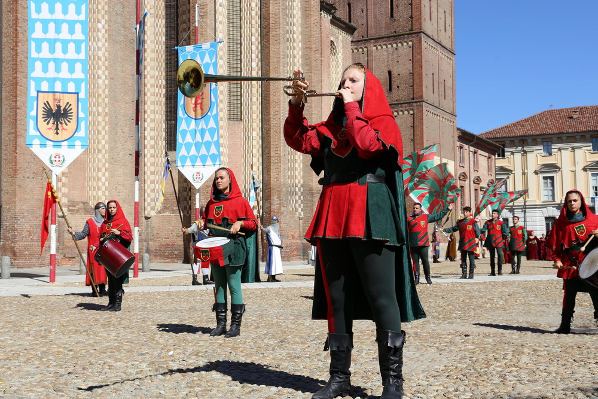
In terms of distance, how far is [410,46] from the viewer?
46811 mm

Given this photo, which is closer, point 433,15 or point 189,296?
point 189,296

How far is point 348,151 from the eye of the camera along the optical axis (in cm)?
408

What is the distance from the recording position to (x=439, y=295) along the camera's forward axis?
12230mm

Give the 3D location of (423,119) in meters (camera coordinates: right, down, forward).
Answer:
(9.08, -5.79, 45.84)

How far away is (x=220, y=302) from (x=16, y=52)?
1596 centimetres

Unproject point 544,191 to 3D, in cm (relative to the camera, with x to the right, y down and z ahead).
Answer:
(2357, -80, 6041)

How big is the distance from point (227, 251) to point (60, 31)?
9.73 meters

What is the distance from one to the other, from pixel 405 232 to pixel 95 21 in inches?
901

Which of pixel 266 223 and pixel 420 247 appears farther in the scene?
pixel 266 223

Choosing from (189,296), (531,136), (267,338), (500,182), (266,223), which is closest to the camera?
(267,338)

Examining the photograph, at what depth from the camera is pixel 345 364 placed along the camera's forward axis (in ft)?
13.5

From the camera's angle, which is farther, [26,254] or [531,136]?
[531,136]

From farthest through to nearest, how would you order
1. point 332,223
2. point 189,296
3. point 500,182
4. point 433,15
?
1. point 433,15
2. point 500,182
3. point 189,296
4. point 332,223

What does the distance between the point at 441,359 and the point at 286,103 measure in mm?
23875

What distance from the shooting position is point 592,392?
4303mm

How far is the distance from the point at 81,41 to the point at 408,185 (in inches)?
427

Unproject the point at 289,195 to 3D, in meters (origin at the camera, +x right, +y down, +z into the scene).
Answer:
(-0.43, -0.19, 28.94)

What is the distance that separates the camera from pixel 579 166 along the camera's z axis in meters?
59.5

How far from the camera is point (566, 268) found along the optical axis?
7.38 meters

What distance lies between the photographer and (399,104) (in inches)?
1845

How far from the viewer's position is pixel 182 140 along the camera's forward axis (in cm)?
1901

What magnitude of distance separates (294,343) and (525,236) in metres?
34.2
